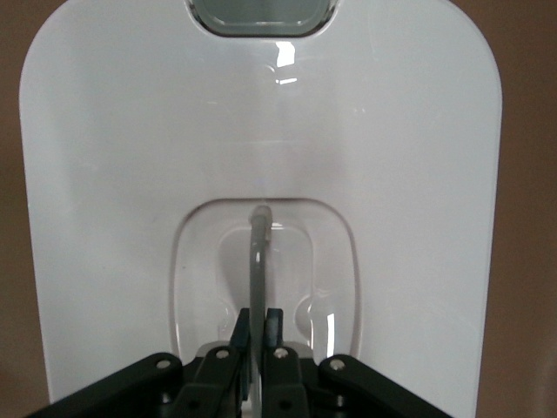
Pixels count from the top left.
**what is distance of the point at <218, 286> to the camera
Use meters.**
about 0.168 metres

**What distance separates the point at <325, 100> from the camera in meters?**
about 0.151 metres

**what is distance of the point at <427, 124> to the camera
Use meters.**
about 0.153 metres

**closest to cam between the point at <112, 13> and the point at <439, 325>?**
the point at <112, 13>

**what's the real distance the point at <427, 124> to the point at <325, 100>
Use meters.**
about 0.048 metres

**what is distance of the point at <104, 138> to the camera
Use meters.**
about 0.155 metres

